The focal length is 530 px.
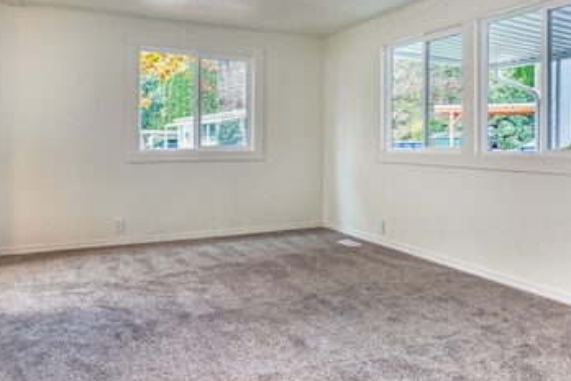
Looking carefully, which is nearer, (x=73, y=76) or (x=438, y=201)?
(x=438, y=201)

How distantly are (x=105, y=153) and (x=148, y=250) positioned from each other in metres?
1.09

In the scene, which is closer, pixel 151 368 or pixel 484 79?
pixel 151 368

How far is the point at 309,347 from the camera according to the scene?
2.95 m

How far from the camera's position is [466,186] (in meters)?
4.35

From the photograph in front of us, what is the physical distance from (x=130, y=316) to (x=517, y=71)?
3.23m

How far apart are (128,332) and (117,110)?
303 centimetres

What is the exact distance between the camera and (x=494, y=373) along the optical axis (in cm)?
251

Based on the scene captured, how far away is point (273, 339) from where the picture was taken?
3.09 metres

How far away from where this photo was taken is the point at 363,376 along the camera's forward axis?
256cm

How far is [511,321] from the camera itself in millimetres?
3189

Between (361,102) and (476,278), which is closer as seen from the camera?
(476,278)

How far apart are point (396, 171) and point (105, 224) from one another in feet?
9.92

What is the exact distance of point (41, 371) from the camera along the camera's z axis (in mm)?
2807

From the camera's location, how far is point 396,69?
5.39 meters

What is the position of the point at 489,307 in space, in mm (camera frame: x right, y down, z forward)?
(1347, 768, 3447)

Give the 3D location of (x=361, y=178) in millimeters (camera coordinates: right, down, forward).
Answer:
(866, -144, 5905)

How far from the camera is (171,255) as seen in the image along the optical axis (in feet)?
17.4

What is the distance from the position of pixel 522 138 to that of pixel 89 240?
4312 millimetres

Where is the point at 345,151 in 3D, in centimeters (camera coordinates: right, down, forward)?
(72, -46, 620)

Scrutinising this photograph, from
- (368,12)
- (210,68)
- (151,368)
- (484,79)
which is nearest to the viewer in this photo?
(151,368)

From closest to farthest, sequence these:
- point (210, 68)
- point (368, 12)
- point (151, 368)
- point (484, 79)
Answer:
point (151, 368), point (484, 79), point (368, 12), point (210, 68)

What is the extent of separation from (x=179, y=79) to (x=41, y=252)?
2178 mm
